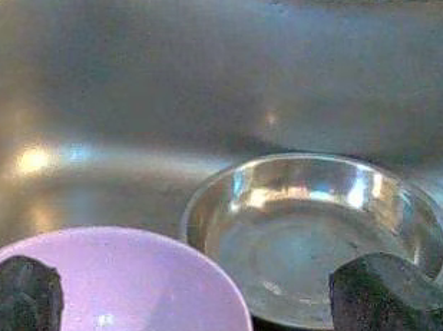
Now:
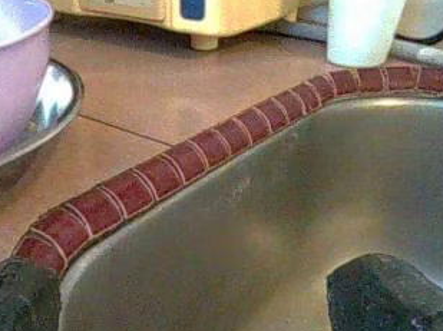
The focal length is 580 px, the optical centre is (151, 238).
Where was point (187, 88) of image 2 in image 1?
out of view
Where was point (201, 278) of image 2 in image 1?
out of view
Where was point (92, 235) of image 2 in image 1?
out of view
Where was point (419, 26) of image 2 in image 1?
out of view
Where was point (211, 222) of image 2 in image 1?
out of view
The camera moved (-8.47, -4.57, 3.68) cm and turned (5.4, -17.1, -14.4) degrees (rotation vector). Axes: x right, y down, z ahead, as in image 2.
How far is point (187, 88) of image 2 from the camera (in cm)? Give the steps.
Match in image 1: out of view, so can't triangulate
Estimated depth ≈ 34.1 cm
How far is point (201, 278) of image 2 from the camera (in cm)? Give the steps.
Match in image 1: out of view, so can't triangulate
Estimated depth ≈ 29.3 cm
